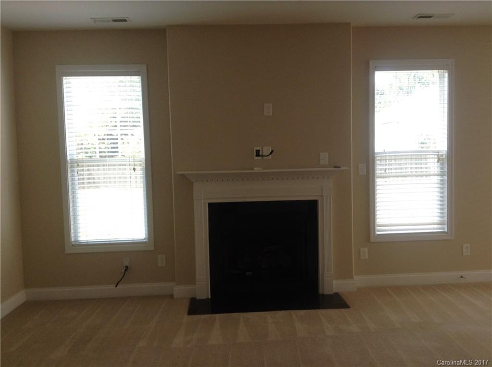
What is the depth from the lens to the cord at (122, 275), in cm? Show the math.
Opposite edges: (127, 265), (116, 287)
Physical span parallel to the image plane ≈ 26.0 cm
Span in the image = √((127 − 116)² + (287 − 265)²) = 25 px
Focal length ≈ 470 px
Depth = focal length × physical span / span in the image = 470 × 26.0 / 25 = 488.8 cm
